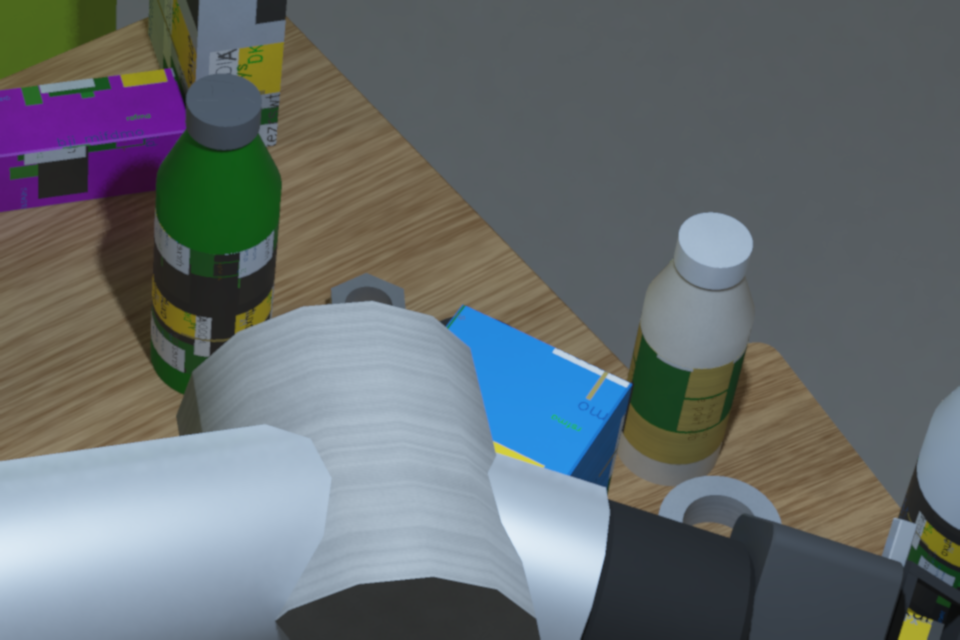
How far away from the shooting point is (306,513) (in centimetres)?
89.3

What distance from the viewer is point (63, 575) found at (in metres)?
0.831

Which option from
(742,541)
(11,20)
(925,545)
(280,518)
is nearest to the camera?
(280,518)

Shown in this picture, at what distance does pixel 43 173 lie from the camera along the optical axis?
4.461 ft

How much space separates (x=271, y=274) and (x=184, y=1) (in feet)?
0.512

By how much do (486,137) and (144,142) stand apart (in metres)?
1.195

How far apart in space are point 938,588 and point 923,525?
0.665ft

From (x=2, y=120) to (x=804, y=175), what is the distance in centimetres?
129.2

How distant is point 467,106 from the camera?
2568 mm

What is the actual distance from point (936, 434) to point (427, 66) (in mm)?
1479

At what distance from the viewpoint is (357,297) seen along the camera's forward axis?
134.6 cm

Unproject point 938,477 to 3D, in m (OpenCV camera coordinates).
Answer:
(0.173, 0.060, 1.155)

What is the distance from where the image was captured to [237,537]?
873 millimetres

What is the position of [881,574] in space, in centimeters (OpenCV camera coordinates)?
(12.5, 8.0, 95.4)

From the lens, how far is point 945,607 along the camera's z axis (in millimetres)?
1194

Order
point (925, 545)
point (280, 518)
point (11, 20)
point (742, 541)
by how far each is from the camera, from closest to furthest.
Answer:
point (280, 518), point (742, 541), point (925, 545), point (11, 20)

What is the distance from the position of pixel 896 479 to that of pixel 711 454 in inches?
42.22

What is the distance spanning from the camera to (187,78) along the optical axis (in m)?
1.384

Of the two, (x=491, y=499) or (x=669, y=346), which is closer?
(x=491, y=499)

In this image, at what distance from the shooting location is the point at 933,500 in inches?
45.80

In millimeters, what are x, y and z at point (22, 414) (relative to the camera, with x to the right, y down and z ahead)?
(-194, 40, 1297)

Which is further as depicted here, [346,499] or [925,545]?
[925,545]
